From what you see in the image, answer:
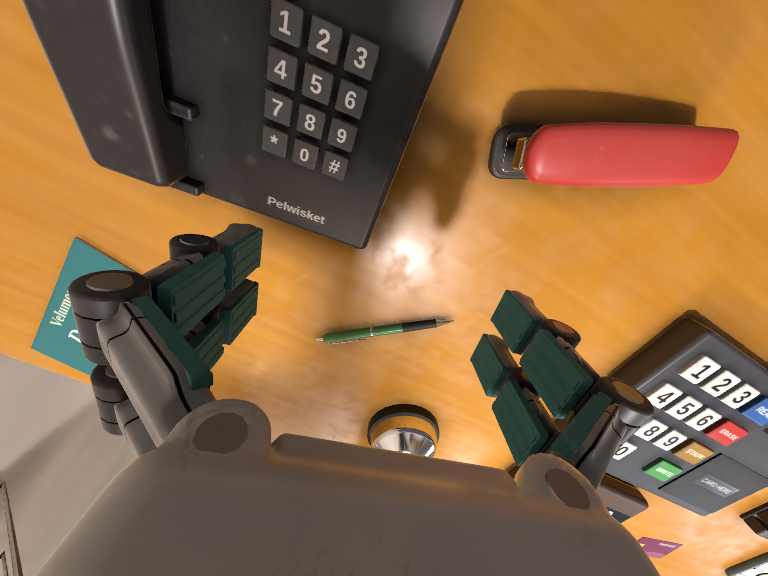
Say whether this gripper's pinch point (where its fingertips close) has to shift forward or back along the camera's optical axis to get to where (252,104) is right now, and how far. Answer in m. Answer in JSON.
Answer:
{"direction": "forward", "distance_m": 0.025}

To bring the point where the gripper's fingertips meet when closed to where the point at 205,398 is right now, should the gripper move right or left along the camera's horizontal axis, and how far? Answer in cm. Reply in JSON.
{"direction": "left", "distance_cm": 3.2}

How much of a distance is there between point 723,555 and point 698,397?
0.524m

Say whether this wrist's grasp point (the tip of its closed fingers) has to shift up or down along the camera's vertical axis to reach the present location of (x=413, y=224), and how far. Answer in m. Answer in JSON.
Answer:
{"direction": "up", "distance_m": 0.062}

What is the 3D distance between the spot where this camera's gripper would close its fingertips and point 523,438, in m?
0.085

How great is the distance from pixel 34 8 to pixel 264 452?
0.210 metres

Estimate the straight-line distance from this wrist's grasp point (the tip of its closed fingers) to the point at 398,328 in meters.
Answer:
0.142

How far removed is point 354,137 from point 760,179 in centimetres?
32.7

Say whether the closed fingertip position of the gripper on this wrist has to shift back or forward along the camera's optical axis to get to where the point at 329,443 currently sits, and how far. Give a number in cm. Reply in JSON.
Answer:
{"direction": "back", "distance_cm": 9.6}

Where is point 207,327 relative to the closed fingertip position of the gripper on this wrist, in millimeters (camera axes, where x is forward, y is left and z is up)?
(-42, 63, -8)

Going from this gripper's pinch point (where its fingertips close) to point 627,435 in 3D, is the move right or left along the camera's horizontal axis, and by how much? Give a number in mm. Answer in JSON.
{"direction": "right", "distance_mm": 76}

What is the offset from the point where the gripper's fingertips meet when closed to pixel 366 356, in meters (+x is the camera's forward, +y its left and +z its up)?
(0.164, 0.016, -0.068)

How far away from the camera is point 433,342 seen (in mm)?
305

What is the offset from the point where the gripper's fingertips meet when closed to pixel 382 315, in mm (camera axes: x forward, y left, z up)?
(141, -1, -21)

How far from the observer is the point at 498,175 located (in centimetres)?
22.3

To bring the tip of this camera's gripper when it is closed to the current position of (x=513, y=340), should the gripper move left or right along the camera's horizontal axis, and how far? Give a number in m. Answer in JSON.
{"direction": "right", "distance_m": 0.061}

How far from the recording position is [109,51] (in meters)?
0.131

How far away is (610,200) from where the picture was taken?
0.239 meters

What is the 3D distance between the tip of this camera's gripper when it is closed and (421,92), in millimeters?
120

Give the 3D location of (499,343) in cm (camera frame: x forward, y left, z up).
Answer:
(15.0, -6.0, -2.9)
